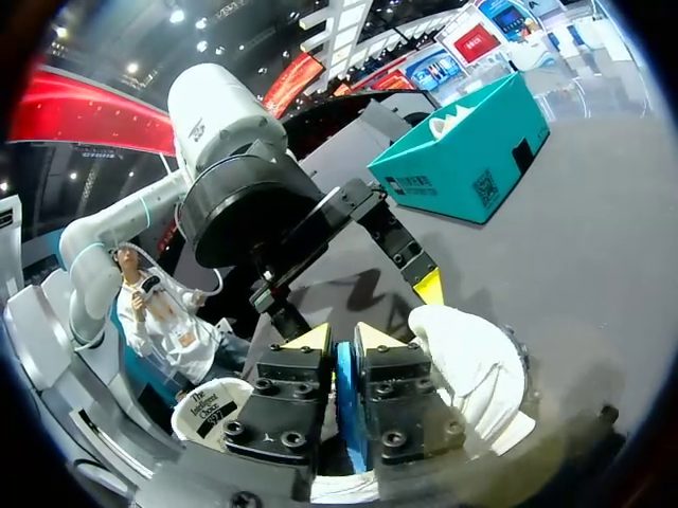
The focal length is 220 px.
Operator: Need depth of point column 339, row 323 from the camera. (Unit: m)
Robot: Looks like 0.379 meters.
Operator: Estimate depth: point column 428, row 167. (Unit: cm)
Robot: Looks like 30.5 centimeters.
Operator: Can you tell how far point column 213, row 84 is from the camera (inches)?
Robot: Around 6.2 inches.
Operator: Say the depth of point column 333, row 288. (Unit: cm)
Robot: That's 51.8 centimeters.
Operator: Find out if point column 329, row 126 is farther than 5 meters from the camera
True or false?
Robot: false
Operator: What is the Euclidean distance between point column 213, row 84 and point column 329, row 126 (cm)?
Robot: About 254.0 centimeters apart.
